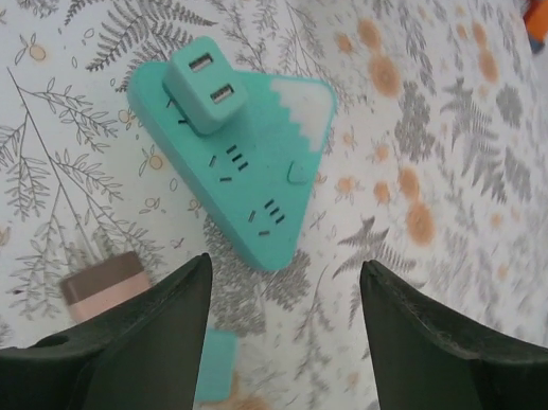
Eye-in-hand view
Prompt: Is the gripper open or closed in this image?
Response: The gripper is open, with a clear gap between its two fingers.

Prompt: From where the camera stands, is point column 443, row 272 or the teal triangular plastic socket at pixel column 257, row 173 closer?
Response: The closer one is the teal triangular plastic socket at pixel column 257, row 173.

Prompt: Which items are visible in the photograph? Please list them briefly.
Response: A teal triangular object with slots, a teal cube-like piece on it, a brown block, a partly hidden teal item, a patterned cloth and two black gripper fingers.

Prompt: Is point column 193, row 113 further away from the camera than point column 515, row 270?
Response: No

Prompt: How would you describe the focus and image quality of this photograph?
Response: Soft and somewhat blurry, particularly towards the right side.

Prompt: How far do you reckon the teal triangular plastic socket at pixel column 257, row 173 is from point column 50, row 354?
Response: About 210 mm apart.

